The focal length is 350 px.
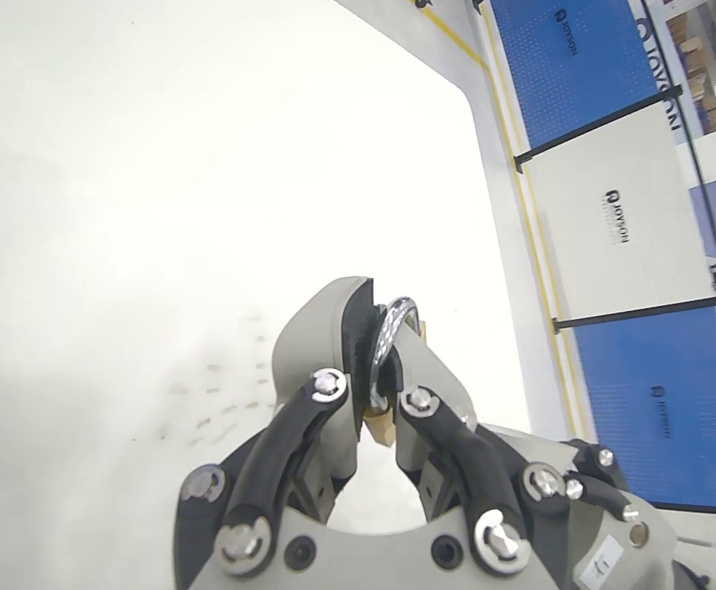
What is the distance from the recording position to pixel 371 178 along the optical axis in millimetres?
343

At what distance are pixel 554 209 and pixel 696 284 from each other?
1.127 meters

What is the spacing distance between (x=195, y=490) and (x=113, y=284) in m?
0.146

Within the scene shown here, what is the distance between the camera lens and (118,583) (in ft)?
0.512

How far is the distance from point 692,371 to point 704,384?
11.5 centimetres

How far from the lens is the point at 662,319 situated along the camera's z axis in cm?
226.5

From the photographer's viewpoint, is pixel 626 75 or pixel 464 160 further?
pixel 626 75

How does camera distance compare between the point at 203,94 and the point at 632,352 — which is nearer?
the point at 203,94

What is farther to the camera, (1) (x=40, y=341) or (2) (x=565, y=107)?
(2) (x=565, y=107)

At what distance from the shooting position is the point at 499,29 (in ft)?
9.133

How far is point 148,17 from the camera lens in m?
0.215

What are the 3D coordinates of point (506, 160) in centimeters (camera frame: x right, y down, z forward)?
(119.7, -108.6, 274.6)

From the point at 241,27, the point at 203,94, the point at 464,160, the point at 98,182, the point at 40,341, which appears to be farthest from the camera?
the point at 464,160

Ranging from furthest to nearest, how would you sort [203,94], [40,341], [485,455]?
[203,94] → [40,341] → [485,455]

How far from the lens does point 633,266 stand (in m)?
2.373

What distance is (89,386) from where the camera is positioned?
6.46 inches

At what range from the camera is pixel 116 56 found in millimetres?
199

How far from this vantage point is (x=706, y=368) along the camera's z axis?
209.5cm

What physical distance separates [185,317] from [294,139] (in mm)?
165

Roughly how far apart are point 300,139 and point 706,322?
3.023 meters

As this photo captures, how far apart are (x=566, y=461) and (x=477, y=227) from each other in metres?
0.401

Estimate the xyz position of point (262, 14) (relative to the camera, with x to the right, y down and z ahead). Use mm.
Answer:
(-77, -223, 281)

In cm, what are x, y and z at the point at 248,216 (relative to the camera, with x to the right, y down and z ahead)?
(-7.4, -5.2, 24.1)
